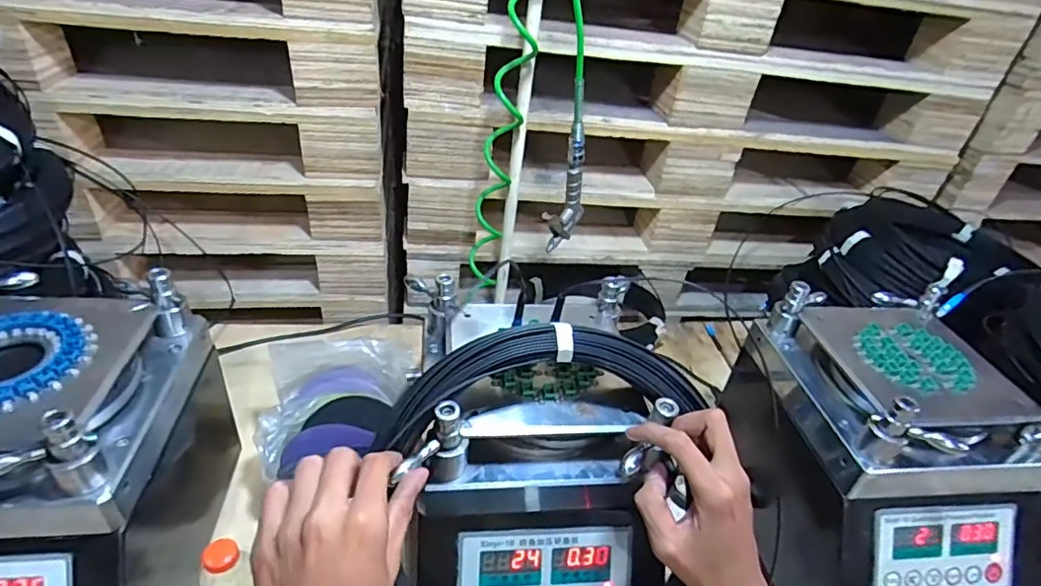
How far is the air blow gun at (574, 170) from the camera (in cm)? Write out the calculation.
Edges: (583, 93), (546, 249)
Real size ≈ 22.1 cm
Apparent size = √((583 − 546)² + (249 − 93)²) = 160 px
Focal length ≈ 550 px
Depth = focal length × real size / apparent size = 550 × 22.1 / 160 = 76.0 cm
